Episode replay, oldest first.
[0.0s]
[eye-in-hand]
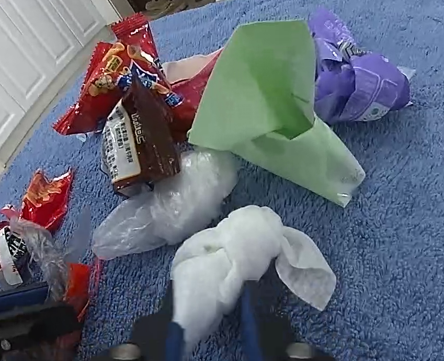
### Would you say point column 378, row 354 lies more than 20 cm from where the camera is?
no

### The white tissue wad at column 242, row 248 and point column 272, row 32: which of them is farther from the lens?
white tissue wad at column 242, row 248

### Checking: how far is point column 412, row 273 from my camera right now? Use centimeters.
10.2

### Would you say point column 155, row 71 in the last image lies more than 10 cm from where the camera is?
yes

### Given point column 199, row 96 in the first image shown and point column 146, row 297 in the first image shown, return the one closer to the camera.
point column 146, row 297 in the first image shown

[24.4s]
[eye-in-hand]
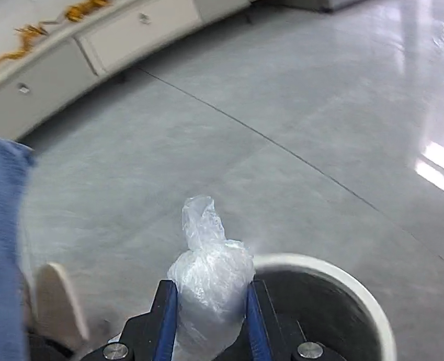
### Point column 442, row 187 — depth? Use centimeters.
65.7

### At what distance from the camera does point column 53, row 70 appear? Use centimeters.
124.1

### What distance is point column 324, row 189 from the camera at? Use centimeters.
75.4

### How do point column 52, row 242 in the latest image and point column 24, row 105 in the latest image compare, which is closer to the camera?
point column 52, row 242 in the latest image

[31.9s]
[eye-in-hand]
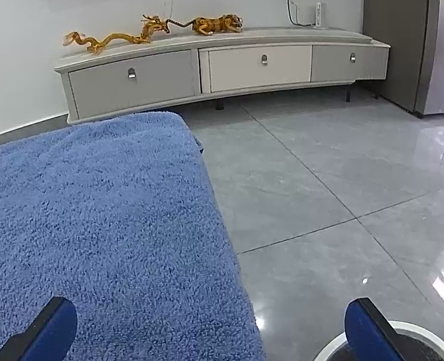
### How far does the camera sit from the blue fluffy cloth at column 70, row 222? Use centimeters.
26.1

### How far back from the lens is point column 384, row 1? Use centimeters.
158.3

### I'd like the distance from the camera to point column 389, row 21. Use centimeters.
160.5

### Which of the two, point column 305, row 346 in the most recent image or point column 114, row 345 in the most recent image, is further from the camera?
point column 305, row 346 in the most recent image

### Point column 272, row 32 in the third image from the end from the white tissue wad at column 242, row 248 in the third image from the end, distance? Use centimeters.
7.4

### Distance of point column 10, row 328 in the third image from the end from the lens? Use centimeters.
12.0

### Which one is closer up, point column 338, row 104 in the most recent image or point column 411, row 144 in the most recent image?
point column 411, row 144 in the most recent image

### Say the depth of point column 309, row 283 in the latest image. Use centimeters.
75.9

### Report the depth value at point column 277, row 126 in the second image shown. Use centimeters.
97.4

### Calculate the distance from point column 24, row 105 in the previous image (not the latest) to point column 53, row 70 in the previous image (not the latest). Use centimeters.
20.5

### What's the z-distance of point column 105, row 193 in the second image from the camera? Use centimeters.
97.4

